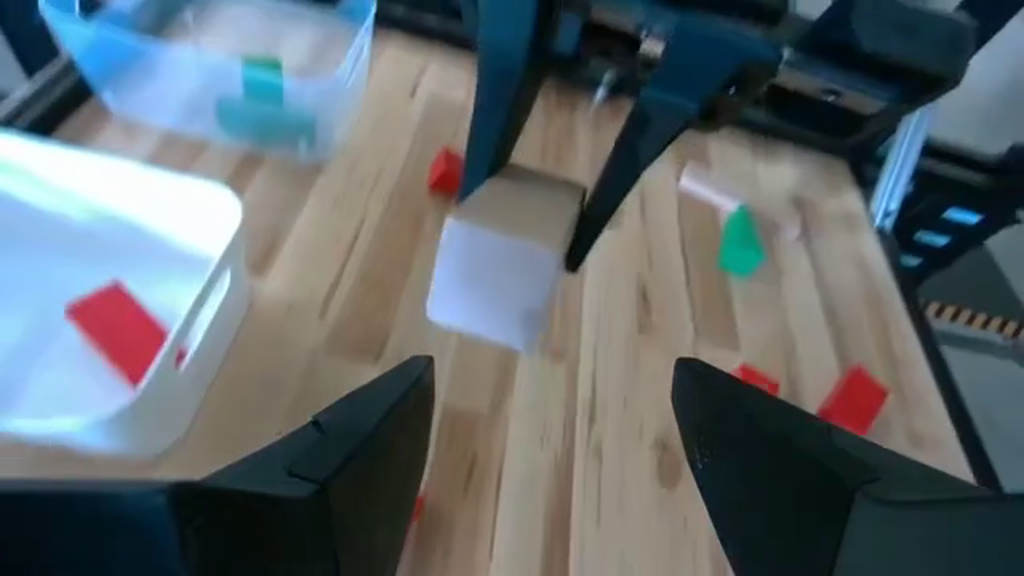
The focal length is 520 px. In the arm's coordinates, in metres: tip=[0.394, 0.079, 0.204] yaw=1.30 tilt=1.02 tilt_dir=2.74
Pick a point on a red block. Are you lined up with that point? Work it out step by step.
Red block: pixel (852, 407)
Going straight down, the gripper lands at: (453, 570)
Error right in the picture ≈ 0.287 m
Error up in the picture ≈ 0.116 m
Picture right, in the arm's axes = (cos(yaw), sin(yaw)) = (cos(1.30), sin(1.30)) = (0.267, 0.964)
Picture up, in the arm's axes = (-sin(yaw), cos(yaw)) = (-0.964, 0.267)
Move = error right · picture right + error up · picture up = 0.287 · (0.267, 0.964) + 0.116 · (-0.964, 0.267) = (-0.035, 0.308) m
Goal = tip + move = (0.394, 0.079) + (-0.035, 0.308) = (0.359, 0.387) m
Length of the move = √((-0.035)² + 0.308²) = 0.310 m
Lined up (within 0.02 m)? 0.310 ≥ 0.02, so no
